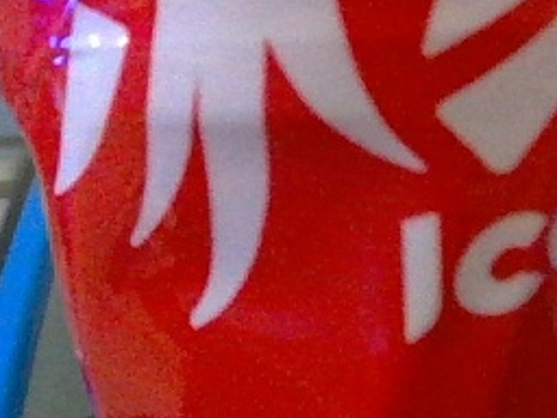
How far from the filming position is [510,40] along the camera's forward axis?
0.051 meters

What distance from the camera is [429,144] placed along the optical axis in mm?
53

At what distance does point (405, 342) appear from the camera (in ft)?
0.186

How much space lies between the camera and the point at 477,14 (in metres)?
0.051

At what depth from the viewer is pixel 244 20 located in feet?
0.171

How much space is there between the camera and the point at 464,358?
5.7cm

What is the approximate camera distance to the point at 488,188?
5.4cm

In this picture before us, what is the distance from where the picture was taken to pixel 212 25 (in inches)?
2.07
